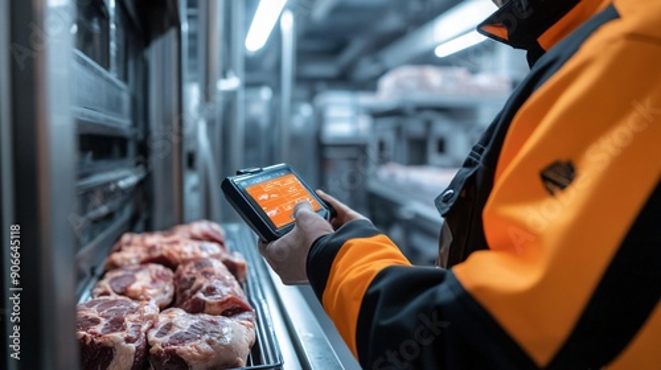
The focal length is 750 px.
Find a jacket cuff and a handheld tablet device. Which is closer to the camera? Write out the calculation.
Jacket cuff: at (331, 250), depth ≈ 99.9 cm
Handheld tablet device: at (270, 198), depth ≈ 114.0 cm
Depths: 99.9 < 114.0
Closer to the camera: jacket cuff
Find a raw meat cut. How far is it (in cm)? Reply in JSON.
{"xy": [139, 283], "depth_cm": 135.0}
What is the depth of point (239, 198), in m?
1.111
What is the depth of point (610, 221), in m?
0.824
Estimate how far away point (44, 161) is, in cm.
73.9
